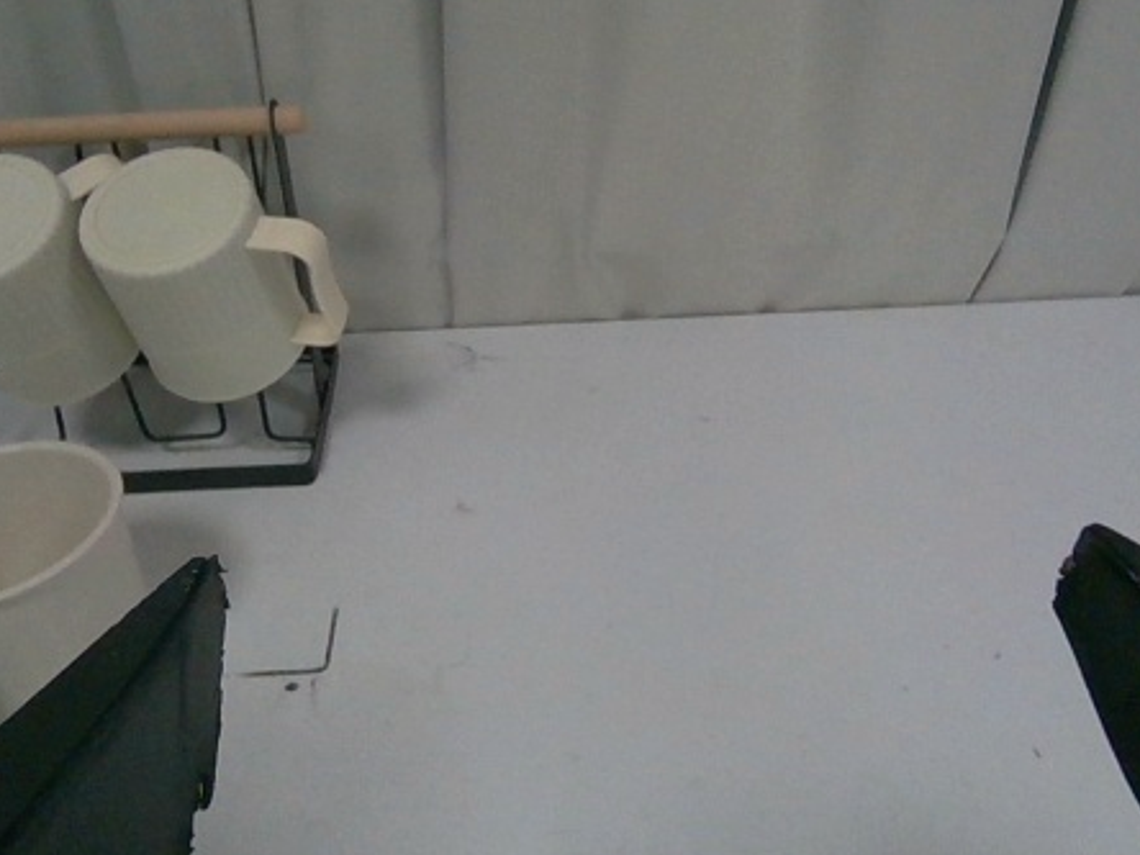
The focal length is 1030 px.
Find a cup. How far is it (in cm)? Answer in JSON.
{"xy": [186, 250], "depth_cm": 42.3}
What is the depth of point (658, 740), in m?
0.39
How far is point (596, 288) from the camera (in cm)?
64.8
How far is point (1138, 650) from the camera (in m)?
0.09
